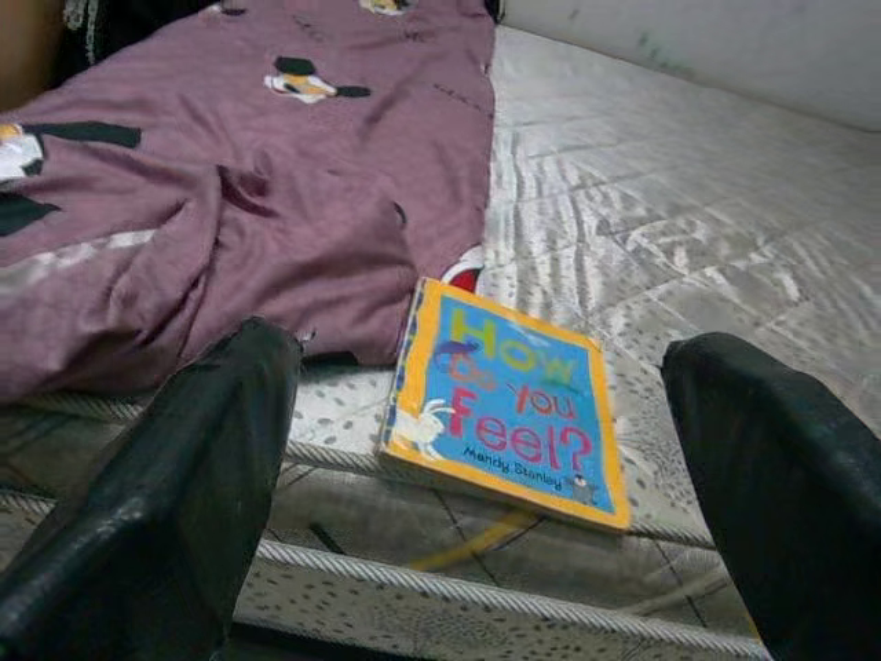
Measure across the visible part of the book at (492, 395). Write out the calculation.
True size ≈ 16.5 cm
Edges: (399, 363), (614, 439)
Size in the image = sqrt((614 - 399)^2 + (439 - 363)^2) = 228 px
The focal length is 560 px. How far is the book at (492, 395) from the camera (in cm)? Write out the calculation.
Distance = focal length * true size / size in the image = 560 * 16.5 / 228 = 40.5 cm
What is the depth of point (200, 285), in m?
0.34
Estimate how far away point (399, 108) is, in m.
0.72
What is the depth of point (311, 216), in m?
0.42
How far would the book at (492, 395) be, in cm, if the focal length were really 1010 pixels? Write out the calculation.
Distance = focal length * true size / size in the image = 1010 * 16.5 / 228 = 73.1 cm
